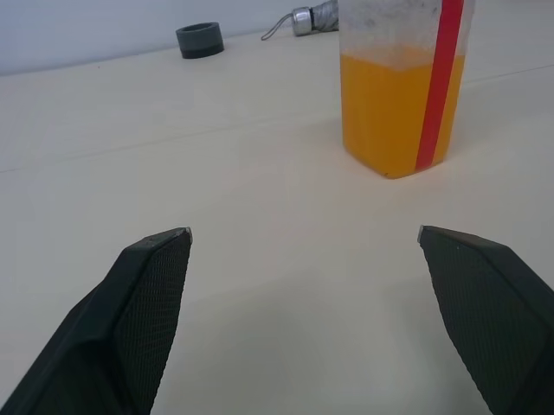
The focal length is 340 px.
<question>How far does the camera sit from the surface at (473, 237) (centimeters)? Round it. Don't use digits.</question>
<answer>nine centimetres</answer>
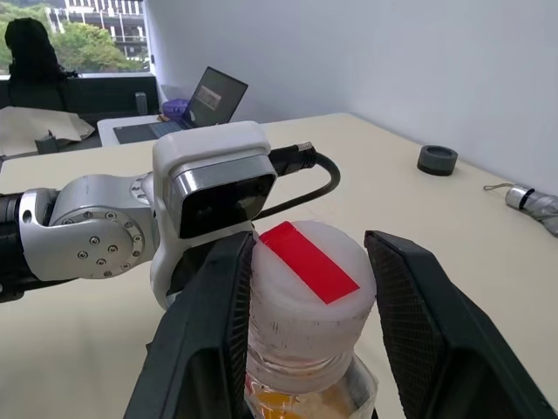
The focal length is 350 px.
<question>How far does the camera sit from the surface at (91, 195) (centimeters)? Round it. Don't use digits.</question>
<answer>twenty-two centimetres</answer>
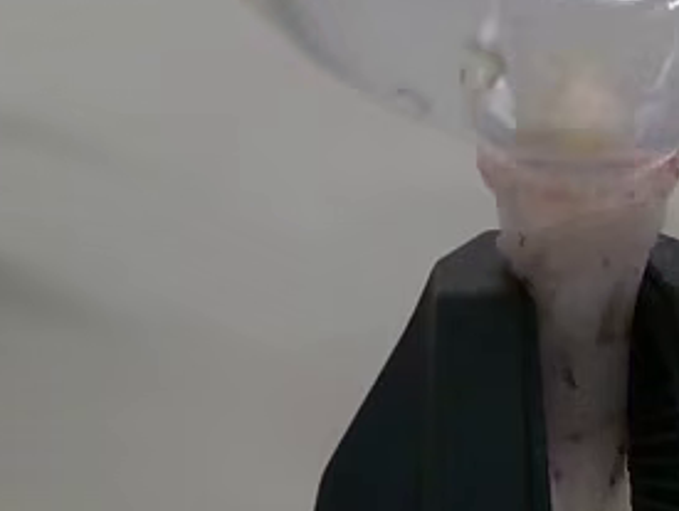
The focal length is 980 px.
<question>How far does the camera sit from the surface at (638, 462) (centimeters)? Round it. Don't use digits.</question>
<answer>eight centimetres</answer>
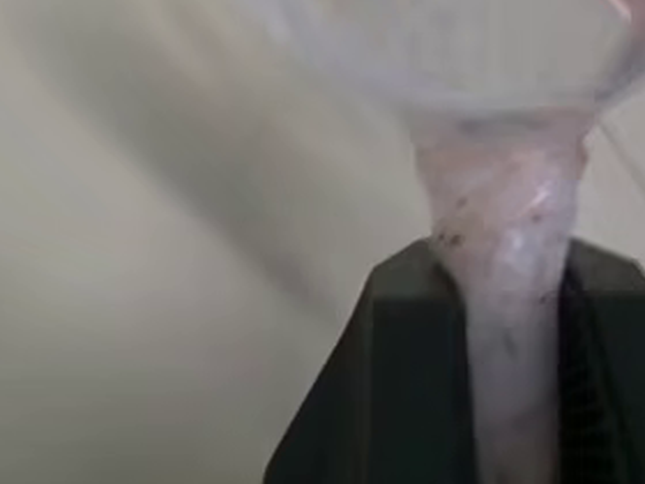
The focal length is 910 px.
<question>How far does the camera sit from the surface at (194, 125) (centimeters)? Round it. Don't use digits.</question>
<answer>fifteen centimetres</answer>
